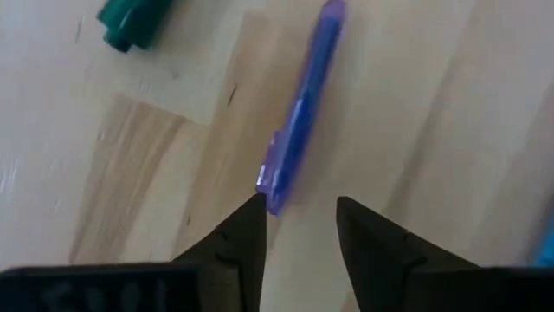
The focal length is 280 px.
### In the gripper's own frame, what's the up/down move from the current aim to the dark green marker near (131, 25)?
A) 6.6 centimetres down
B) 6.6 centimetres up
B

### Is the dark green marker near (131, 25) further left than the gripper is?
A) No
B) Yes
B

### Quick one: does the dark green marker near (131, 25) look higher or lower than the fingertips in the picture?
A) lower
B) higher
B

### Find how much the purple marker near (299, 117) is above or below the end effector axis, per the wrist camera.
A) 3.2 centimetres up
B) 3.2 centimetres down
A

